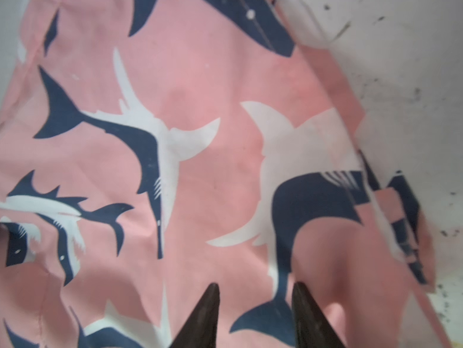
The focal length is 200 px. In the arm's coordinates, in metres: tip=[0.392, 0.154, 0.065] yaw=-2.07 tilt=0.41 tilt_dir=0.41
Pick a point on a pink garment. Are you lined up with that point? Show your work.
Pink garment: pixel (171, 165)
Spot straight below the gripper: (267, 264)
Offset right in the image ≈ -0.062 m
Offset up in the image ≈ 0.051 m
Image right, in the arm's axes = (cos(yaw), sin(yaw)) = (cos(-2.07), sin(-2.07)) = (-0.479, -0.878)
Image up, in the arm's axes = (-sin(yaw), cos(yaw)) = (0.878, -0.479)
Move = offset right * image right + offset up * image up = -0.062 * (-0.479, -0.878) + 0.051 * (0.878, -0.479) = (0.074, 0.030) m
Goal = tip + move = (0.392, 0.154) + (0.074, 0.030) = (0.466, 0.184) m
Length of the move = sqrt(0.074^2 + 0.030^2) = 0.080 m
Lined up (within 0.02 m)? 0.080 >= 0.02, so no
